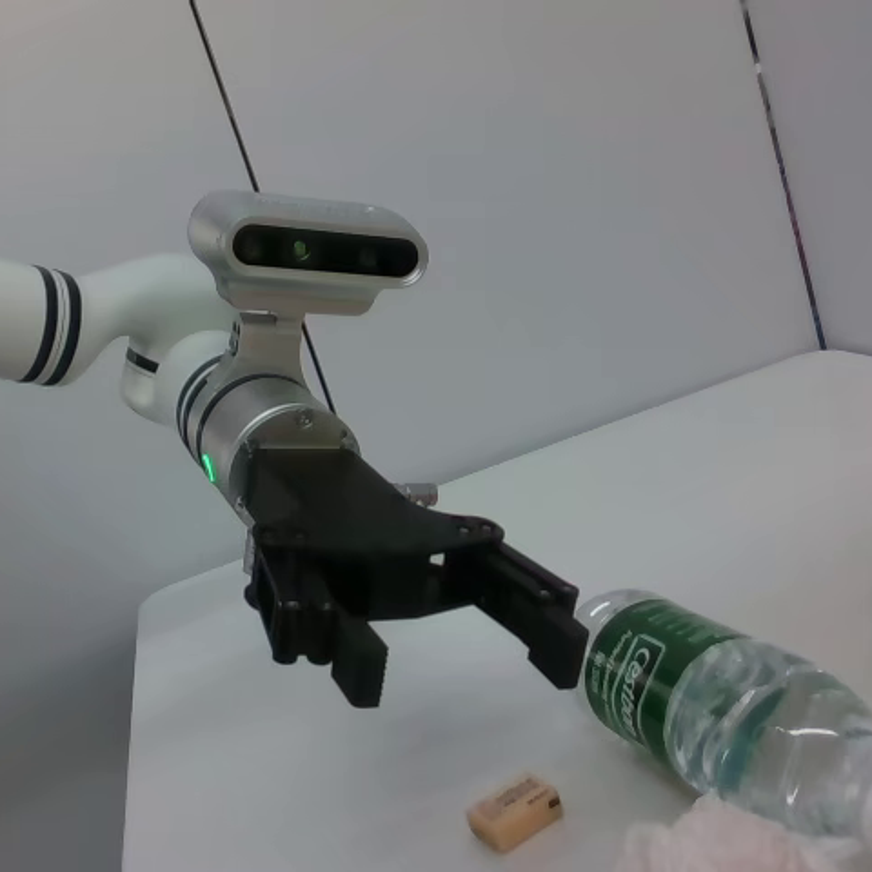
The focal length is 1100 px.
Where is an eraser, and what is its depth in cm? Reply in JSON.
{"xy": [513, 811], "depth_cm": 43.5}
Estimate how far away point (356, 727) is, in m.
0.564
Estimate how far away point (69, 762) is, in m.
0.918
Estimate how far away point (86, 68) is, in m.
0.807
